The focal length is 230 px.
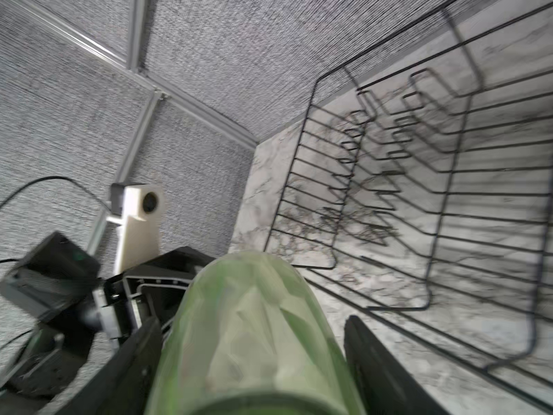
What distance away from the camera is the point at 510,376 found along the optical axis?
0.782 feet

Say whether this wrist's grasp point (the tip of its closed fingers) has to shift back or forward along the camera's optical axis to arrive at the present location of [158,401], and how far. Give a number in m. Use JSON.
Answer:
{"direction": "back", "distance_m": 0.035}

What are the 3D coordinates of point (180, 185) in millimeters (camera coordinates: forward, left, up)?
(766, 335, 71)

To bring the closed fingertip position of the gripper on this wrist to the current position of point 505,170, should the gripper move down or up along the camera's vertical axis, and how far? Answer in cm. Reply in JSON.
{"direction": "up", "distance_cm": 8.6}

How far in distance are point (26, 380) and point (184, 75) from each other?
73.0 centimetres

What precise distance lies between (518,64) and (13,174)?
989mm

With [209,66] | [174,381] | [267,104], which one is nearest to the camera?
[174,381]

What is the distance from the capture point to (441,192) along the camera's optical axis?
32.8 centimetres

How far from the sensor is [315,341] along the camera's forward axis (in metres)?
0.08

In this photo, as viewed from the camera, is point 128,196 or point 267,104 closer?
point 128,196

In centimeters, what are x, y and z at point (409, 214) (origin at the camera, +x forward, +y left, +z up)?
(35.2, -18.5, -0.9)

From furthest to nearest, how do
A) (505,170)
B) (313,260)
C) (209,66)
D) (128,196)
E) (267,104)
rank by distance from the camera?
(267,104) > (209,66) > (313,260) > (505,170) > (128,196)

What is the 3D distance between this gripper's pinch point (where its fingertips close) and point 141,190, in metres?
0.17

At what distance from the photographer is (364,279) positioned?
1.227 feet

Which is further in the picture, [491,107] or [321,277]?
[321,277]

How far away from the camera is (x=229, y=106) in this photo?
2.588ft

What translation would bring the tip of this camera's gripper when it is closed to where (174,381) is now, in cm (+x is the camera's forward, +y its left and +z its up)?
(-3.2, 1.7, 0.2)

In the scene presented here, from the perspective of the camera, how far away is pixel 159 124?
29.08 inches

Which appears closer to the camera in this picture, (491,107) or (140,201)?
(140,201)

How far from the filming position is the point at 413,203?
353 millimetres

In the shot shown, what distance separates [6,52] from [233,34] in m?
0.60

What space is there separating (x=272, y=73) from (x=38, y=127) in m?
0.65

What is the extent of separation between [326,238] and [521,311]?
0.830 ft

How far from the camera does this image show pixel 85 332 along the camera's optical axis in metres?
0.25

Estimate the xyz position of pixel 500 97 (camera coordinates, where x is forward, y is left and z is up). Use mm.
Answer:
(313, -272, 127)

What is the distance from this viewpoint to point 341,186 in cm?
47.3

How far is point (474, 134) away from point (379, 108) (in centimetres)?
17.5
